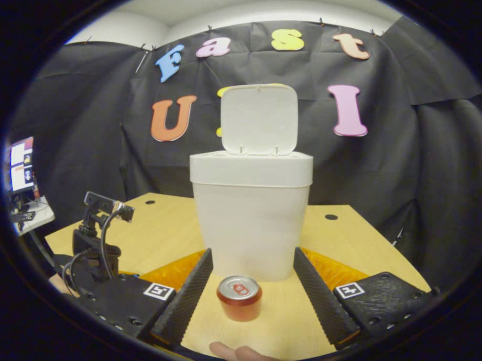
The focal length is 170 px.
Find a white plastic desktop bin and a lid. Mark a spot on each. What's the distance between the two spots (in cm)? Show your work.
White plastic desktop bin: at (250, 178), depth ≈ 22.8 cm
Lid: at (260, 106), depth ≈ 37.3 cm
Gap in the image plane ≈ 20.0 cm
Depth gap = 37.3 - 22.8 = 14.5 cm
Straight-line distance = √(gap in the image plane² + depth gap²) = √(20.0² + 14.5²) = 24.7 cm
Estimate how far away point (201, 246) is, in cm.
40.6
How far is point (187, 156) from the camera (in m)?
0.825
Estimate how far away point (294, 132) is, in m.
0.378
